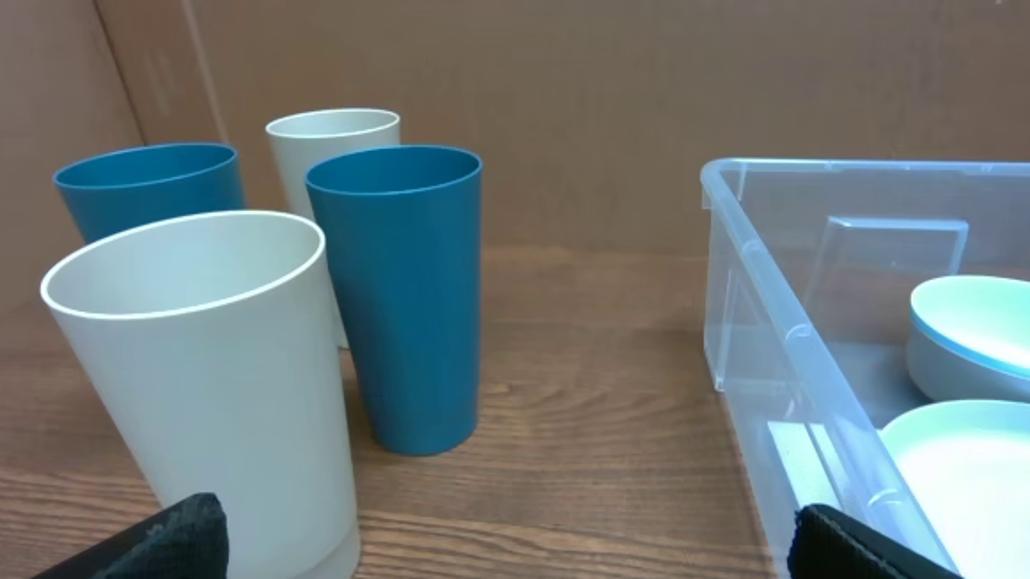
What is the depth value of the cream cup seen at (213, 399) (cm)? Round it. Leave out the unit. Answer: 19
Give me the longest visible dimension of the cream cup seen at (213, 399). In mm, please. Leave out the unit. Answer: 177
